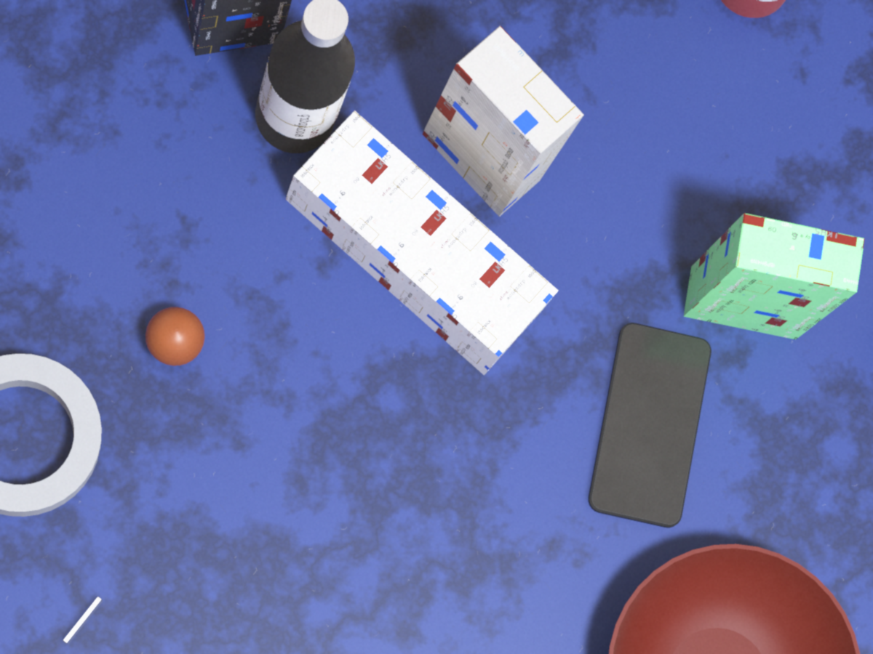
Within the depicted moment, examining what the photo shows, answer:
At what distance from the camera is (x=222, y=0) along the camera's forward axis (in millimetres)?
1995

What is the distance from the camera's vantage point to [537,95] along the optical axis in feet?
6.414

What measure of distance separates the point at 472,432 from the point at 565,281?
13.7 cm

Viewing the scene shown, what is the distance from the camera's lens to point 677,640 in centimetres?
206.7

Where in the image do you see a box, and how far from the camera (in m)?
[419, 243], 2.035 m

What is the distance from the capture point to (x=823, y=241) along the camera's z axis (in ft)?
6.487

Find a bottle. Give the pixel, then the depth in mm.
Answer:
(306, 79), 1955 mm

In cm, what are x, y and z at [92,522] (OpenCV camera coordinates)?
(-24.7, 14.1, 203.1)

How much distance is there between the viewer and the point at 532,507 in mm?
2078

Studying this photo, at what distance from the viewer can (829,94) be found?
2.178m

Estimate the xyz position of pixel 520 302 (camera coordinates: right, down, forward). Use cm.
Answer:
(6.1, -1.8, 203.6)

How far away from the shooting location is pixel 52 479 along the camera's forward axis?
6.592 feet

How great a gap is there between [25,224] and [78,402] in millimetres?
145

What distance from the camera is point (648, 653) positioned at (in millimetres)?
2057

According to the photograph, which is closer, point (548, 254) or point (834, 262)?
point (834, 262)

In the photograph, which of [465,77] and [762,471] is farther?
[762,471]

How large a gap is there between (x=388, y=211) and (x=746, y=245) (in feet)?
0.857

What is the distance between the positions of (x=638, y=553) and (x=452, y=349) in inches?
8.04
